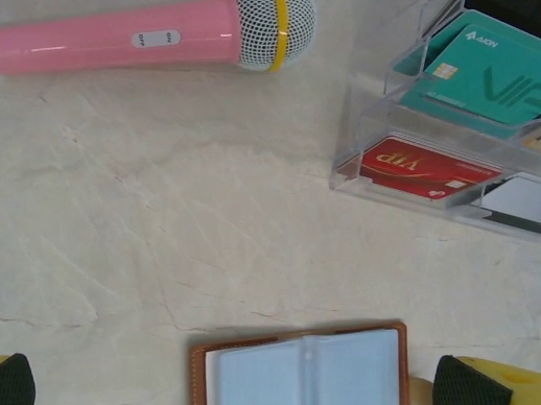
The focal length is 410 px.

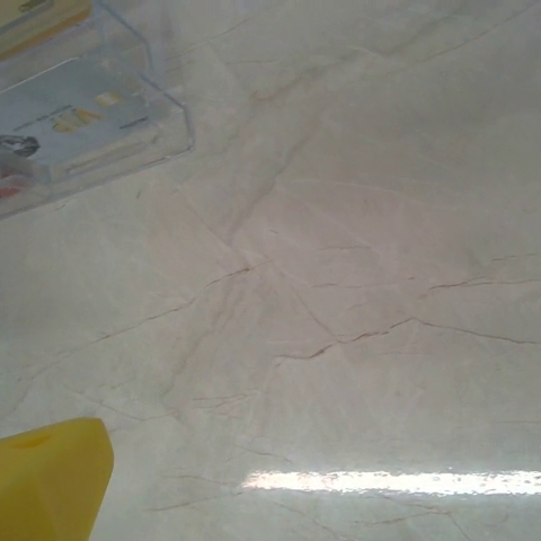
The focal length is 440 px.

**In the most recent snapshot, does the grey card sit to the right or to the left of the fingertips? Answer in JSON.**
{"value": "left"}

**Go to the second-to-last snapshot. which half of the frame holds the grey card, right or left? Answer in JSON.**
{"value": "right"}

